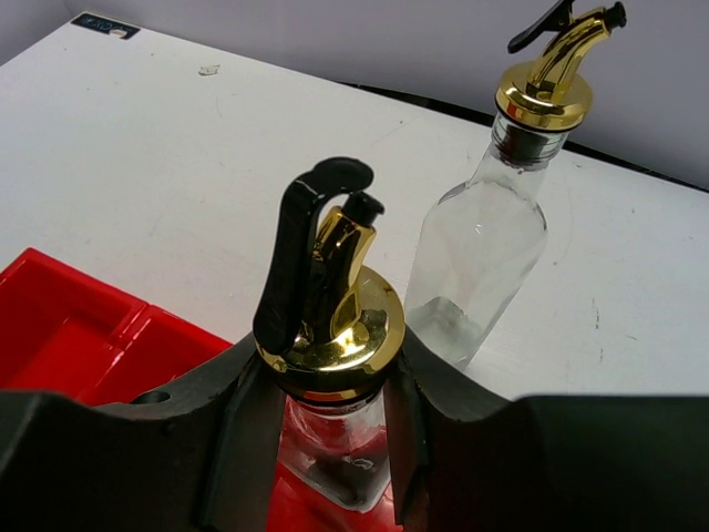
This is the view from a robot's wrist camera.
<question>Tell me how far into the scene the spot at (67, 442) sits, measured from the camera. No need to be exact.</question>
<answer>It's about 4cm away.</answer>
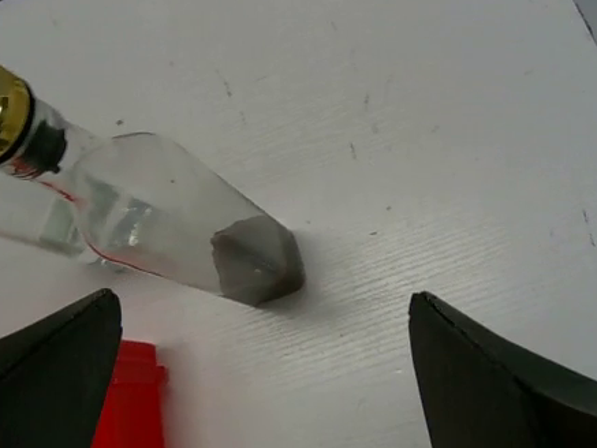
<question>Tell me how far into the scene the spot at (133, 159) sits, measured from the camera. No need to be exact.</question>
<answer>It's about 23cm away.</answer>
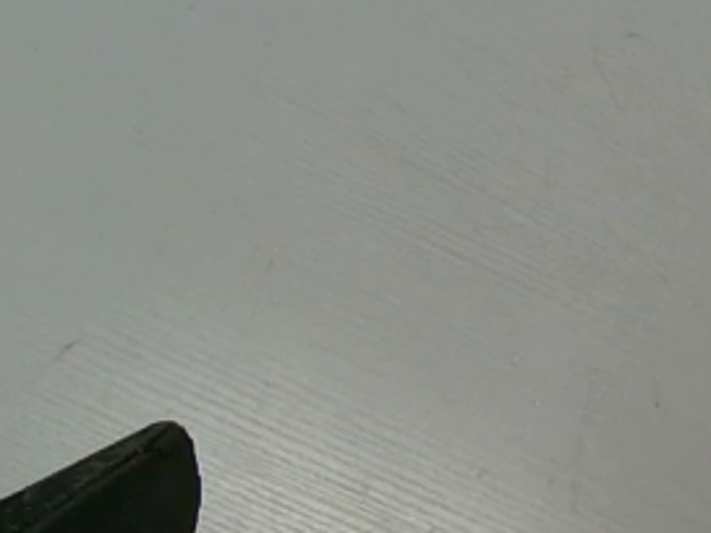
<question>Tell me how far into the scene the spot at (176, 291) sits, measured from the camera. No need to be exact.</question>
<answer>It's about 41cm away.</answer>
